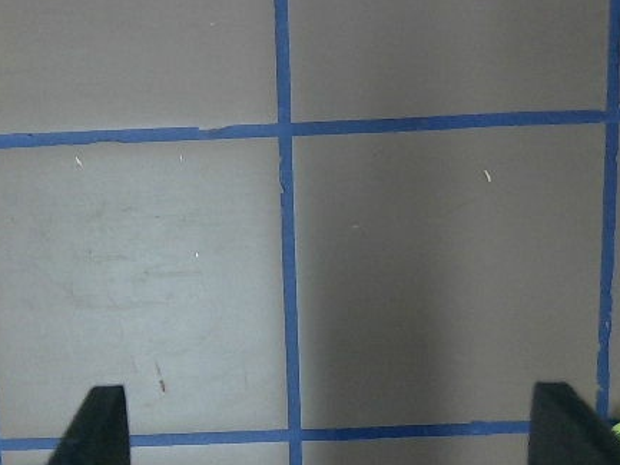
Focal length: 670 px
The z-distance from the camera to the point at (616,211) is 50.2 centimetres.
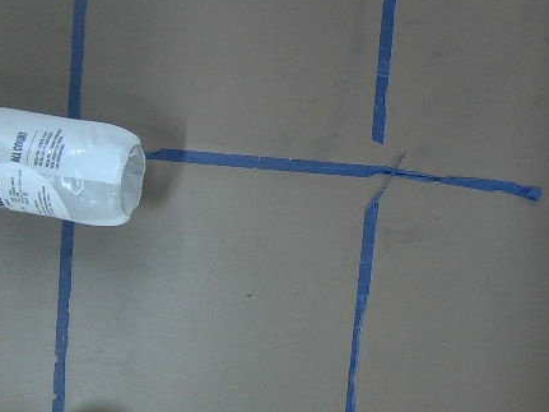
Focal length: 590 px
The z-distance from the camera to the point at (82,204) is 41.8 centimetres.
